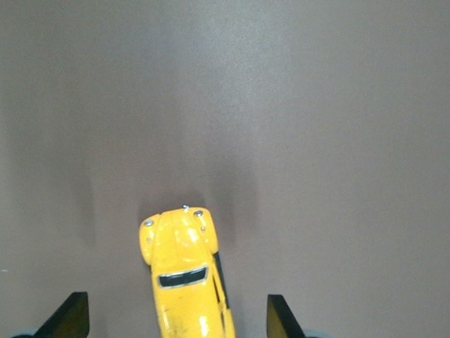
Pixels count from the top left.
From the hand camera's perspective, the yellow car at (178,241) is offset from the gripper centerline by 2.8 cm up.
